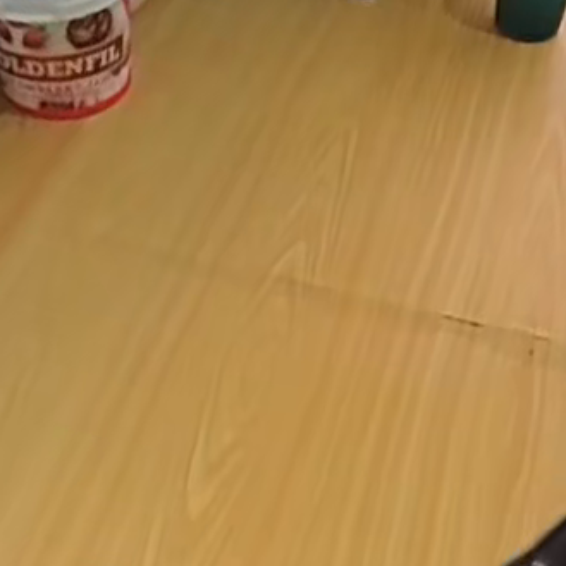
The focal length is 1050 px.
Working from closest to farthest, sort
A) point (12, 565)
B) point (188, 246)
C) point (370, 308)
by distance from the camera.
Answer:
point (12, 565) < point (370, 308) < point (188, 246)

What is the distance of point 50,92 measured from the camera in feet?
2.72

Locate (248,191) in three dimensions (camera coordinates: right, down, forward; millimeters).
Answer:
(-26, -70, 812)

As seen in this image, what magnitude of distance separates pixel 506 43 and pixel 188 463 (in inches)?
19.71

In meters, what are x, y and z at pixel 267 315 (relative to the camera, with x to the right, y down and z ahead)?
(-0.010, 0.023, 0.739)

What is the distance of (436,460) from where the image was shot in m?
0.65

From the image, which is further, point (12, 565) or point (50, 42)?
point (50, 42)

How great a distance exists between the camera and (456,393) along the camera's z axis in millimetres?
672

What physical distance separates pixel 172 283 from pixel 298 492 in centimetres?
20.9

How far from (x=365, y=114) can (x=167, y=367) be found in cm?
29.5

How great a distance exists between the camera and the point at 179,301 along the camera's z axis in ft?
2.49

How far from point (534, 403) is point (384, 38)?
1.273ft

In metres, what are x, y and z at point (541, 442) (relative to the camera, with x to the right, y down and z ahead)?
(0.166, 0.103, 0.672)

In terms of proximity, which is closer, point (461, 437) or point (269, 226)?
point (461, 437)

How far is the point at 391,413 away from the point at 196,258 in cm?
20.7

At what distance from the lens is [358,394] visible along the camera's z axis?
67.5 cm

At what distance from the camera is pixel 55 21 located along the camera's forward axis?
2.497 ft

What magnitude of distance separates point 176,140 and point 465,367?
11.96 inches

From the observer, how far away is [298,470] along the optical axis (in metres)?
0.64

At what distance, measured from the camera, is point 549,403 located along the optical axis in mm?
684

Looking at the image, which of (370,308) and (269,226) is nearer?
(370,308)

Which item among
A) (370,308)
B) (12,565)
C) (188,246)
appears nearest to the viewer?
(12,565)

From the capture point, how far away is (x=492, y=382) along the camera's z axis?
68.0cm
